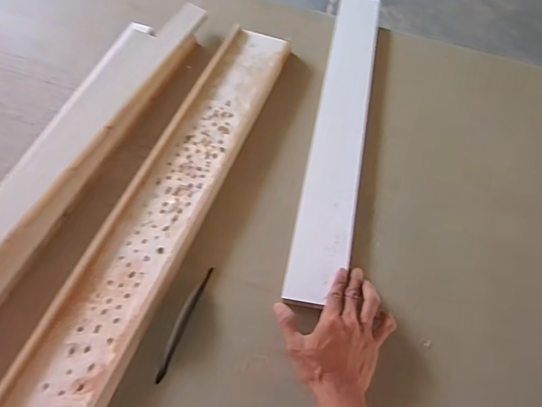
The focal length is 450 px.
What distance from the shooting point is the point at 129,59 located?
84.4 centimetres

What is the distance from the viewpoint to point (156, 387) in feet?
1.884

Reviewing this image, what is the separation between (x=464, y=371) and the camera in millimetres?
561

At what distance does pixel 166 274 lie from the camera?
628 mm

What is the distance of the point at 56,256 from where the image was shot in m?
0.661

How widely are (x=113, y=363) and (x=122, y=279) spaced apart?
0.106 m

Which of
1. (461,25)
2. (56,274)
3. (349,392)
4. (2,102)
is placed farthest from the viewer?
(461,25)

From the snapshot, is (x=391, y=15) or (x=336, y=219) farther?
(x=391, y=15)

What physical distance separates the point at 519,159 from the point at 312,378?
698 mm

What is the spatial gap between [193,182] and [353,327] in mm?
325

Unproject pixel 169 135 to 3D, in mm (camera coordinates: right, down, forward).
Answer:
(-160, -109, 751)

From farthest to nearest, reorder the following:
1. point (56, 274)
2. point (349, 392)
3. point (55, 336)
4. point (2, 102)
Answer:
point (2, 102) → point (56, 274) → point (55, 336) → point (349, 392)

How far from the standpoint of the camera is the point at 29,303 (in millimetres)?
637

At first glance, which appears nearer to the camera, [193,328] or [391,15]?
[193,328]

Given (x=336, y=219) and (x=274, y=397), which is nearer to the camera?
(x=274, y=397)

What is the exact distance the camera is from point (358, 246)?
2.161 feet

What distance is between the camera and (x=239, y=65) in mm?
831

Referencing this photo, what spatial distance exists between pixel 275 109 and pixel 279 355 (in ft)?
1.352

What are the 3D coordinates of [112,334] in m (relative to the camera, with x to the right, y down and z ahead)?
(-0.194, 0.162, 0.596)

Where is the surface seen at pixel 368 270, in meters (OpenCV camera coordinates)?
(0.143, 0.097, 0.650)

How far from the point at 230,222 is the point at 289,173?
124mm

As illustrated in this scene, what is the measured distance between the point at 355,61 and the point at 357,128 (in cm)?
16.3

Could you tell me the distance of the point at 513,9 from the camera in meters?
1.963
